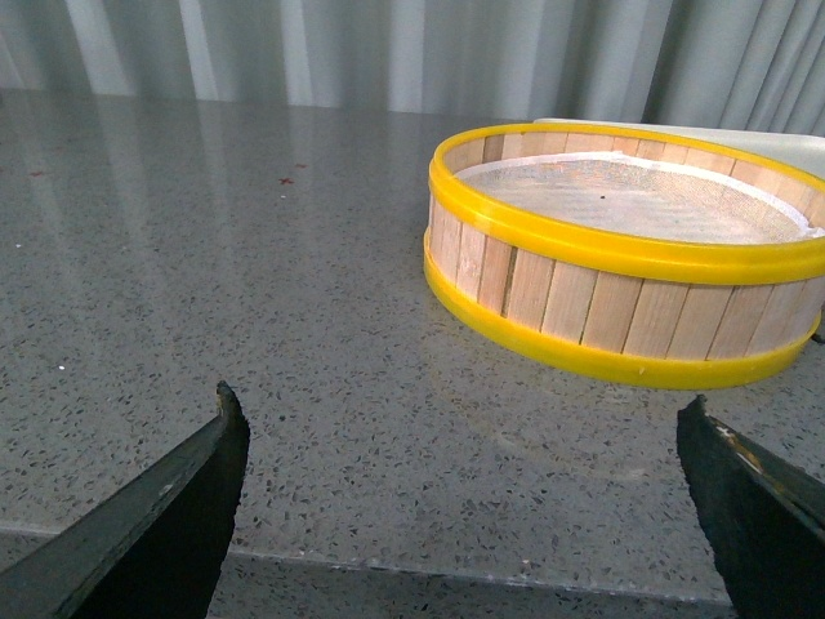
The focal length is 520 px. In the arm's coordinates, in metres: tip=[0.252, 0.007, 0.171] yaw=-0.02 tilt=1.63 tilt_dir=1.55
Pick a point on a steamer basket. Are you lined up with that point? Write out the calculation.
Steamer basket: pixel (611, 306)
Where the gripper would land if lowered vertically: below the picture
Gap right in the picture ≈ 0.074 m
Gap up in the picture ≈ 0.107 m
Picture right, in the arm's axes = (cos(yaw), sin(yaw)) = (cos(-0.02), sin(-0.02)) = (1.000, -0.020)
Picture up, in the arm's axes = (-sin(yaw), cos(yaw)) = (0.020, 1.000)
Move = gap right · picture right + gap up · picture up = 0.074 · (1.000, -0.020) + 0.107 · (0.020, 1.000) = (0.076, 0.106) m
New position = tip + move = (0.252, 0.007) + (0.076, 0.106) = (0.328, 0.113) m
Length of the move = √(0.076² + 0.106²) = 0.130 m
Lined up (within 0.02 m)? 0.130 ≥ 0.02, so no
